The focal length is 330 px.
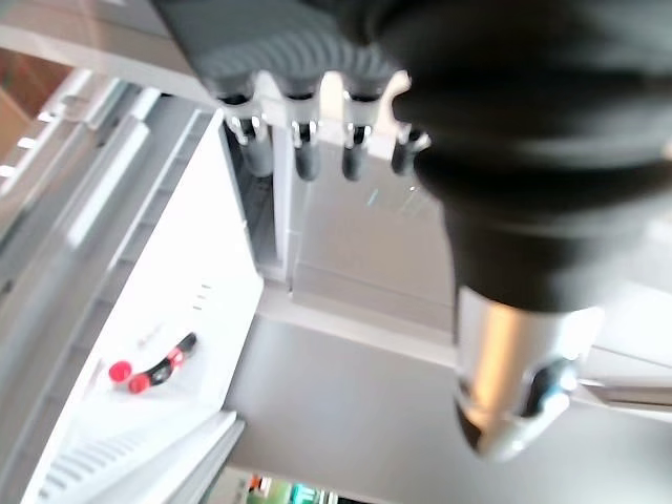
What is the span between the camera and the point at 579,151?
0.047m

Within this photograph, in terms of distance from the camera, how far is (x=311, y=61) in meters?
0.078

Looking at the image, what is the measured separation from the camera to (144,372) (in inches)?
20.46

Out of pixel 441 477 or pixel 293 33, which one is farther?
pixel 441 477

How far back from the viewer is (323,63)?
0.079 metres

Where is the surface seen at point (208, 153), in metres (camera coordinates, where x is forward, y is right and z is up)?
(0.328, -0.134, 0.117)

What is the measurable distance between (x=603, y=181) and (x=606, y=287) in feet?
0.071

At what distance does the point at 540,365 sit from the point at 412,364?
79.7cm

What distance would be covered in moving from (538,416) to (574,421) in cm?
97.6

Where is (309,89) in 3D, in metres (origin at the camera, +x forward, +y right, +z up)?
(0.131, -0.014, 0.072)

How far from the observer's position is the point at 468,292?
7.2cm

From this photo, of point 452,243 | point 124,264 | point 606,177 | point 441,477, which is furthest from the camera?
point 441,477

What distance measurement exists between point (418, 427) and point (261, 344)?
0.424 m

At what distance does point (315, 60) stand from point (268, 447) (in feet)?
2.675

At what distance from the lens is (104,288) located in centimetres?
23.1

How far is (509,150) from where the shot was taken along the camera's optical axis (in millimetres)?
51

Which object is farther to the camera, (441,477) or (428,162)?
(441,477)

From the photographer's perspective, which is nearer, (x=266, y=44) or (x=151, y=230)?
(x=266, y=44)

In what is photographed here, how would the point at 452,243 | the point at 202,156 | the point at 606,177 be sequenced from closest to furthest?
1. the point at 606,177
2. the point at 452,243
3. the point at 202,156

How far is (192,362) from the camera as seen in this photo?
25.97 inches

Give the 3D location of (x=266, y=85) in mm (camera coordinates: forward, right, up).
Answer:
(225, -53, 127)

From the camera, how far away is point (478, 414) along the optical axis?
88 mm
